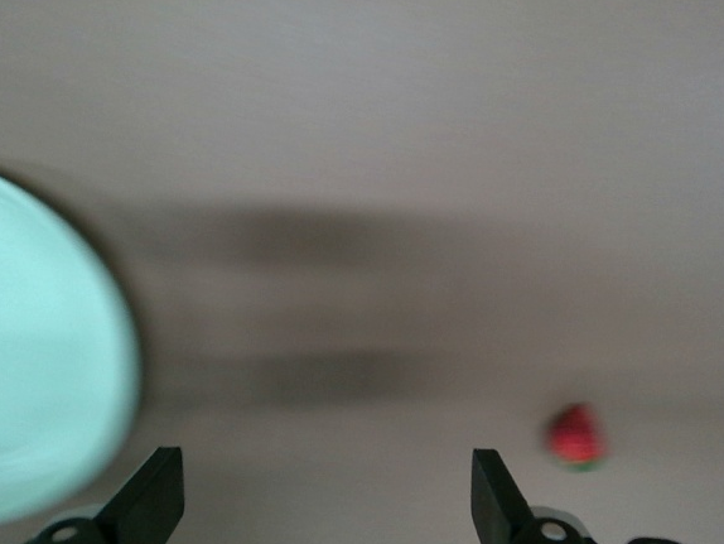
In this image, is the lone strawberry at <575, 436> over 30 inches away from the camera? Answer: No.
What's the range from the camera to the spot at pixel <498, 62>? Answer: The camera is 9.7 inches from the spot at pixel <498, 62>.
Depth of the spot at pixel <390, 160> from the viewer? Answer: The camera is 10.0 inches from the spot at pixel <390, 160>.
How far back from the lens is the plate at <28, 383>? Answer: It's roughly 10.3 inches from the lens.
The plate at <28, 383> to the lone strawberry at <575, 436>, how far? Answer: They're about 12.5 inches apart.
